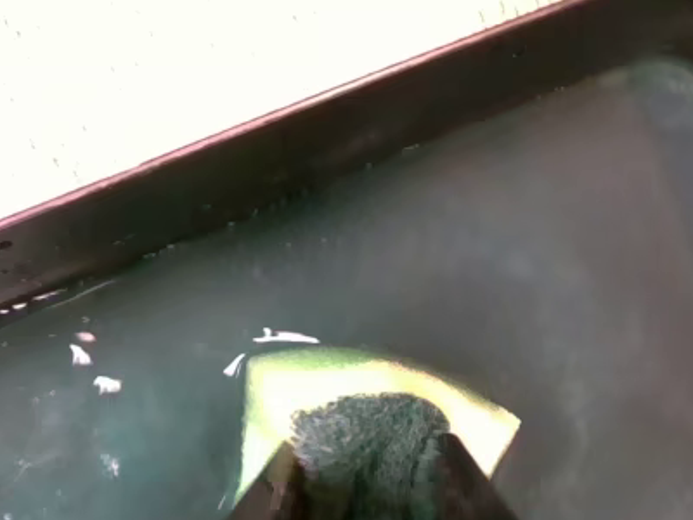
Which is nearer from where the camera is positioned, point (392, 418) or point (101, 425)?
point (392, 418)

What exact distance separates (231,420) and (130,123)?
0.205 ft

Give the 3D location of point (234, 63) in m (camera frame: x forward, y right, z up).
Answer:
(0.116, -0.023, 0.040)

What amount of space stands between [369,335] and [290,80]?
0.181ft

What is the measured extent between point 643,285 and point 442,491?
2.98 inches

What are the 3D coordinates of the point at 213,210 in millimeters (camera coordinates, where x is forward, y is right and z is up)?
(103, -24, 9)

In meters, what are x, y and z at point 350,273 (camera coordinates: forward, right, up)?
(0.117, 0.001, -0.003)

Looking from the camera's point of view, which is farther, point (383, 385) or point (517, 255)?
point (517, 255)

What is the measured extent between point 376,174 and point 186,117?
4.0 cm

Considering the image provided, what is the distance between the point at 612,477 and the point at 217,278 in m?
0.098

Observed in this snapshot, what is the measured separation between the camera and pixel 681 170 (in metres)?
0.124

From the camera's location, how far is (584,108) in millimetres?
122

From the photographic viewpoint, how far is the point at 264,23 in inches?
4.59

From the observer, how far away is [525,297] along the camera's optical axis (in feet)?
0.397

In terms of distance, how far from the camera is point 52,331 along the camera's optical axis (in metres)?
0.111

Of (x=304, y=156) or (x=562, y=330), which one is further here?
(x=562, y=330)

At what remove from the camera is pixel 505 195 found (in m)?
0.120

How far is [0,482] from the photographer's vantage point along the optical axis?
110 millimetres

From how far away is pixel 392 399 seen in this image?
93 millimetres

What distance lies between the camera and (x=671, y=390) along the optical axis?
0.408ft

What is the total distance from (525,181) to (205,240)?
0.069 meters
